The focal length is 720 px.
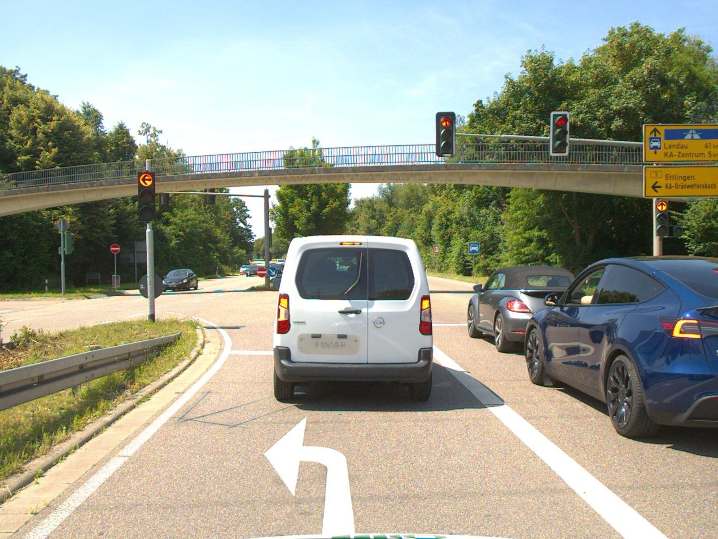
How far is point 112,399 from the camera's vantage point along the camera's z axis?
7.78 m

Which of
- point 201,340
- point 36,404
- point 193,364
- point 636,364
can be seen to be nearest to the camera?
point 636,364

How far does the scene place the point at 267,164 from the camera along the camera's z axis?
129 feet

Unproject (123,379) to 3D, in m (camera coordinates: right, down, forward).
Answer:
(-2.77, 1.23, 8.48)

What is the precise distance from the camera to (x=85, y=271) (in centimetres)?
7338

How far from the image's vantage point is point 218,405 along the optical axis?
7825 millimetres

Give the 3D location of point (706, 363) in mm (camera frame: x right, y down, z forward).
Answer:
(2780, 713, 5842)

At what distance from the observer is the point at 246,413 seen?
24.4 ft

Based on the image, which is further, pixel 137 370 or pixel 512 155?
pixel 512 155

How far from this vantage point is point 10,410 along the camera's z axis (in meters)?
6.15

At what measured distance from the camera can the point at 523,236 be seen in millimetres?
48371

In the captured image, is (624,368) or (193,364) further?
(193,364)

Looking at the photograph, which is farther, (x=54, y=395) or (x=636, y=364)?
(x=54, y=395)

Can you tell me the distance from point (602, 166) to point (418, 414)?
29959 mm

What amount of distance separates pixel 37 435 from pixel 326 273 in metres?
3.17

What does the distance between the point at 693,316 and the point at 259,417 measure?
4.06m

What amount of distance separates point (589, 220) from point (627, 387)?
3727cm

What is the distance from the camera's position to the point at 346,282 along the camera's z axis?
7754 millimetres

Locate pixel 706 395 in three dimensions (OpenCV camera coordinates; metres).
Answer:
(2.77, 0.95, 5.82)

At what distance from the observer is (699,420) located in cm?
588

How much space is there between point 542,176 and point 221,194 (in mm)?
18934

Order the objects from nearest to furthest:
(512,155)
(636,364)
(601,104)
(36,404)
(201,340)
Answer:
1. (636,364)
2. (36,404)
3. (201,340)
4. (601,104)
5. (512,155)

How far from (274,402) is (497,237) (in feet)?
168
